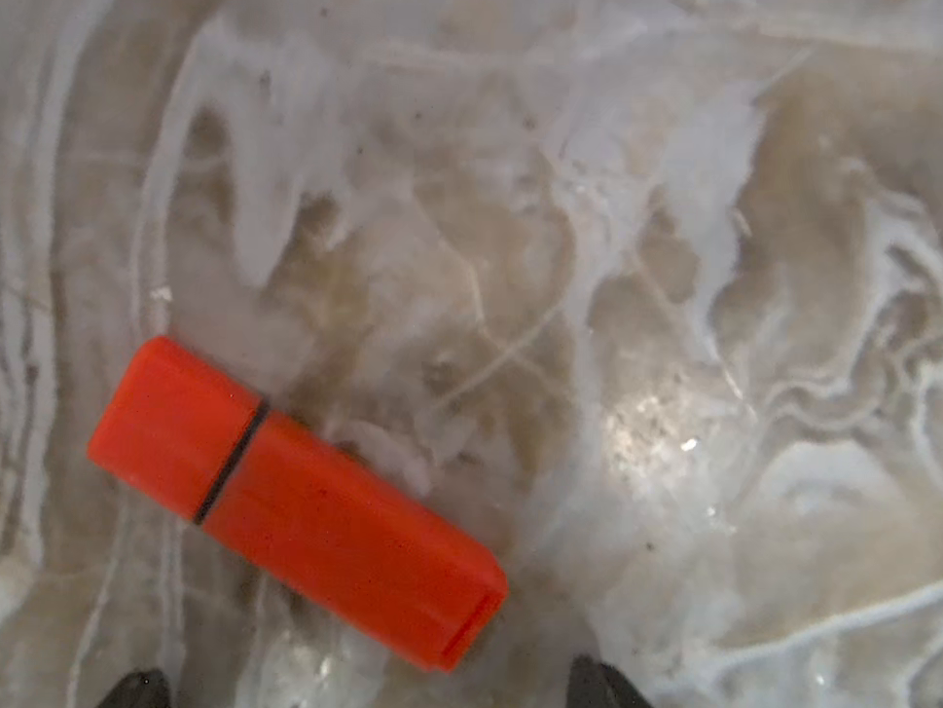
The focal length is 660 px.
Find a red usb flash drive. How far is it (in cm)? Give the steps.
Location: (191, 438)
Edges: (116, 391), (484, 624)
Apparent size = √((484 − 116)² + (624 − 391)²) = 436 px
Real size ≈ 5.3 cm
Distance = focal length × real size / apparent size = 660 × 5.3 / 436 = 8.0 cm
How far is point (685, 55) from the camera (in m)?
0.076
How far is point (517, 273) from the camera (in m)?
0.082
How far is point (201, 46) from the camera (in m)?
0.078
